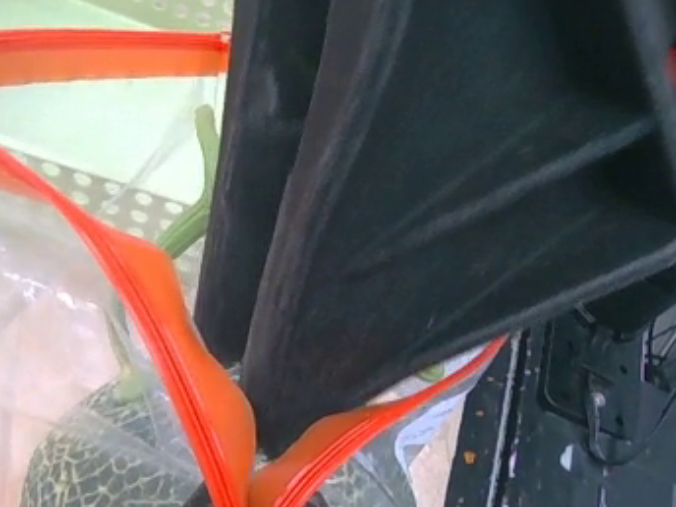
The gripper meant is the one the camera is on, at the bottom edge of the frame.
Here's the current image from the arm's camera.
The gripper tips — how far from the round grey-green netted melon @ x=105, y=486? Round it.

Approximately 5 centimeters.

